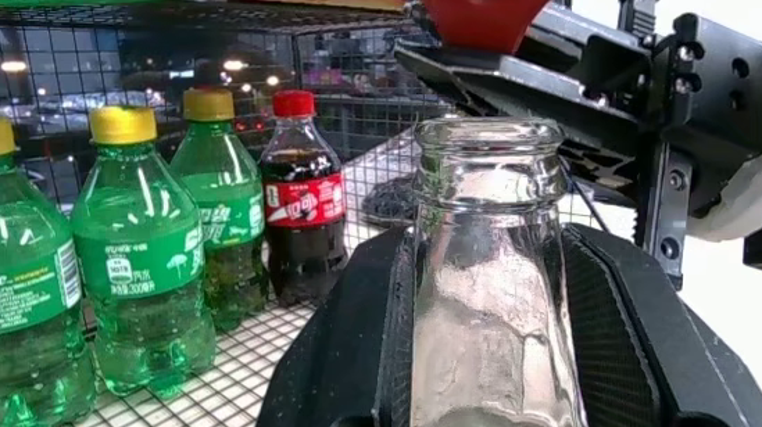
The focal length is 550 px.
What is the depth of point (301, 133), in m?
0.387
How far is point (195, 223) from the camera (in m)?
0.301
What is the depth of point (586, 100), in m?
0.143
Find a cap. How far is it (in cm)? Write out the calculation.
Position in the image: (115, 125)
Edges: (123, 107), (123, 143)
Apparent size = 143 − 107 = 36 px
Actual size ≈ 1.8 cm
Distance = focal length × actual size ÷ apparent size = 550 × 1.8 ÷ 36 = 27.5 cm
